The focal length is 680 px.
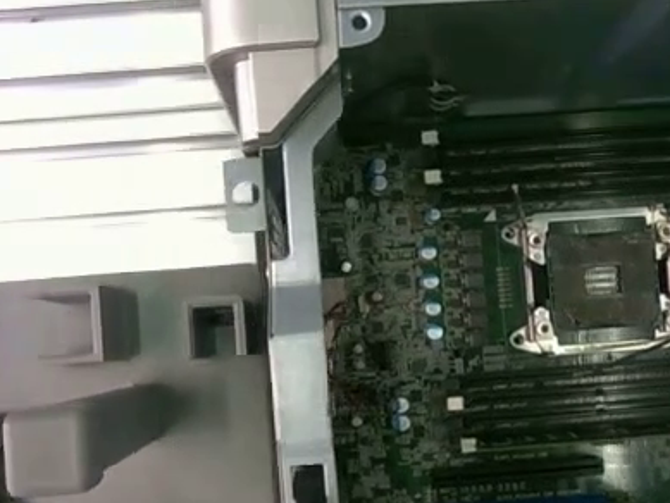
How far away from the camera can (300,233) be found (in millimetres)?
224

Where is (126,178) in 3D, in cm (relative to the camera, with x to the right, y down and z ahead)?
(-11.5, -4.0, 38.1)

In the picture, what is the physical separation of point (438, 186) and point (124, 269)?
175 millimetres

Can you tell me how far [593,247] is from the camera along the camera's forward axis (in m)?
0.360

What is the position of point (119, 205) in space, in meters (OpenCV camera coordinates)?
(-0.119, -0.025, 0.379)

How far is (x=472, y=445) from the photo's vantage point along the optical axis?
13.40 inches

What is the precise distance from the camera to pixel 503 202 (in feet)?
1.194

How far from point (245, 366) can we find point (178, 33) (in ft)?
0.621

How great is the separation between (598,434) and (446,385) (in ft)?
0.280

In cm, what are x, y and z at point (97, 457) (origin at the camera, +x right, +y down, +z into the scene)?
(-8.4, 7.2, 23.5)

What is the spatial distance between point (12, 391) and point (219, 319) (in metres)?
0.121

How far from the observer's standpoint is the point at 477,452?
347 mm

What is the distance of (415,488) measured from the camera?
13.62 inches

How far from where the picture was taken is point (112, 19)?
392mm

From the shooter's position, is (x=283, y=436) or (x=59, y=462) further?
(x=59, y=462)

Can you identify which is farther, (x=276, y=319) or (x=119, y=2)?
(x=119, y=2)

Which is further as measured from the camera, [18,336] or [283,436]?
[18,336]

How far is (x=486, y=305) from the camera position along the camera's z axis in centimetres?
35.8

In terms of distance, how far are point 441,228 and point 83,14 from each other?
0.765ft

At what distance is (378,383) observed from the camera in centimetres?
35.1

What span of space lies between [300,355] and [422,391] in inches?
6.47

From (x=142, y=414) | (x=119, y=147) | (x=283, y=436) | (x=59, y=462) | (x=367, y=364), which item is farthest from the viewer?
(x=119, y=147)

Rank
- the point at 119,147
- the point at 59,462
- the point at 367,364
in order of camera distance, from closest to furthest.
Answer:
the point at 59,462 < the point at 367,364 < the point at 119,147
